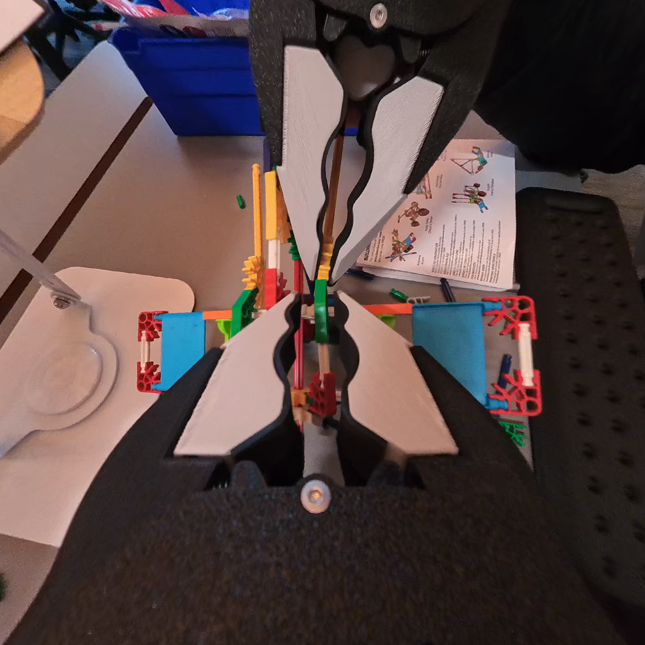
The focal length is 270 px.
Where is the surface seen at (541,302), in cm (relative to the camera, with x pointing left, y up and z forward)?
(-19.4, 1.8, 24.0)

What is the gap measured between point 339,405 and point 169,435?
17.1 centimetres

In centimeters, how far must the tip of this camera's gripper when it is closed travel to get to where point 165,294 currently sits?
20.3

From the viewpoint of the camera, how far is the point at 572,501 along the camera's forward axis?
0.596 ft

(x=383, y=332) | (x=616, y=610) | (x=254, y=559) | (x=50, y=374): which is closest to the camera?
(x=254, y=559)

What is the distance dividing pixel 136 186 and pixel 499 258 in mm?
425

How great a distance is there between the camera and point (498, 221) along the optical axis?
0.272m

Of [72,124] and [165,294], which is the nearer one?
[165,294]

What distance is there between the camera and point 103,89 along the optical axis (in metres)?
0.427

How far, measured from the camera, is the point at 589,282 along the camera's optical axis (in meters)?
0.243

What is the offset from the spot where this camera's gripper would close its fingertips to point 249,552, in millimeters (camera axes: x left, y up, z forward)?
(12, -53, -108)

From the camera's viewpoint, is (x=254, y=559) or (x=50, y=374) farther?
(x=50, y=374)

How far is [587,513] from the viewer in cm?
17.7

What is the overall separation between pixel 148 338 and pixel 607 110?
0.423m

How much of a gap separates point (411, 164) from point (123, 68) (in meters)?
0.603

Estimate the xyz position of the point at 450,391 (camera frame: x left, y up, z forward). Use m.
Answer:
(-0.037, -0.020, 0.078)

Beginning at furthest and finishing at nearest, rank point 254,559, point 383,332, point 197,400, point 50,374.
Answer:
point 50,374, point 383,332, point 197,400, point 254,559

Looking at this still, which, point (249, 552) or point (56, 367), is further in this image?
point (56, 367)

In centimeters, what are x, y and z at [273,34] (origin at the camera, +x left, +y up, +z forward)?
(1.8, 10.7, 10.0)

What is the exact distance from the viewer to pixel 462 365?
154mm

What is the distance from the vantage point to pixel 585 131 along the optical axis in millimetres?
247

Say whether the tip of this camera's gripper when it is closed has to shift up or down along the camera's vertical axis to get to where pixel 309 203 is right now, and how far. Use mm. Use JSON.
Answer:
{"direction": "up", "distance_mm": 43}

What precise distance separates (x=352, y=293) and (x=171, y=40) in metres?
0.311

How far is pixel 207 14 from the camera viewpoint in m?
0.396

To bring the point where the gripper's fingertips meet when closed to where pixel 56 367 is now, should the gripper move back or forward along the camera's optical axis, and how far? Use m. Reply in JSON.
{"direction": "forward", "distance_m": 0.088}

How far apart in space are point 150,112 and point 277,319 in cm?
48.5

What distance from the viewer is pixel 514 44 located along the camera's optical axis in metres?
0.193
